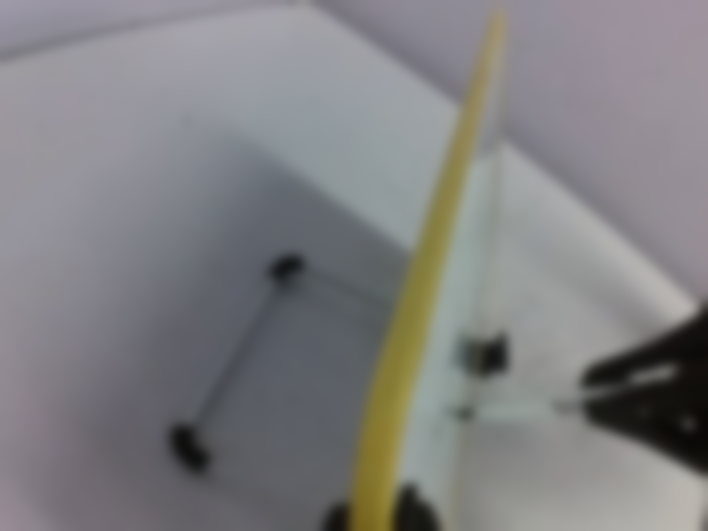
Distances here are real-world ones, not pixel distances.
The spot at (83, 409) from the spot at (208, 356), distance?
Approximately 3.1 inches.
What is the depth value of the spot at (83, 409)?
Approximately 9.7 inches.
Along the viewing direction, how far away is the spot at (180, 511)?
Approximately 9.3 inches.
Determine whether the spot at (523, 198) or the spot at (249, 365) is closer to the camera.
The spot at (249, 365).
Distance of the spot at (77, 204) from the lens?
Approximately 12.9 inches.
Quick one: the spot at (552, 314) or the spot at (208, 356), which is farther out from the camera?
The spot at (552, 314).
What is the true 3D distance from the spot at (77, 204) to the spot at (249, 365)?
Approximately 6.2 inches.
